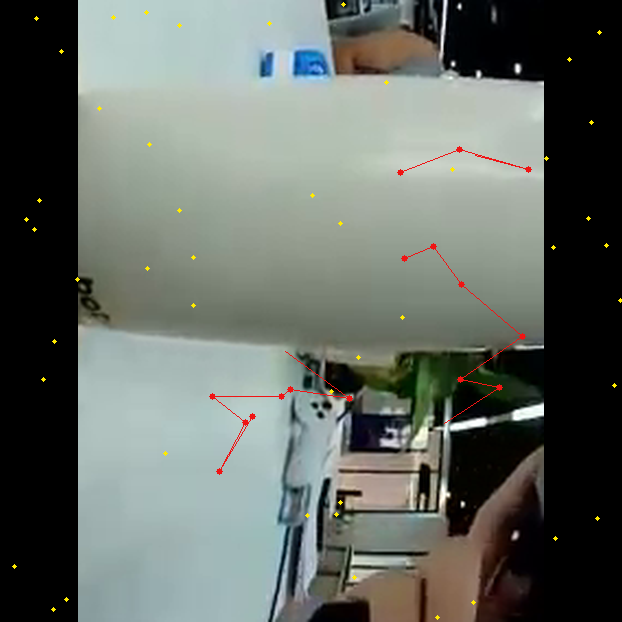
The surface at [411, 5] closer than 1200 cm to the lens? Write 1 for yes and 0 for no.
1
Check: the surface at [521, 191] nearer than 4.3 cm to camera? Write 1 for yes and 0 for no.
0
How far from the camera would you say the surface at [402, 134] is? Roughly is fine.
8 cm
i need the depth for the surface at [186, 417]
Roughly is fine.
26 cm
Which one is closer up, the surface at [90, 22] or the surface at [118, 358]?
the surface at [90, 22]
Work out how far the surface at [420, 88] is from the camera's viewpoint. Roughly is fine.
8 cm
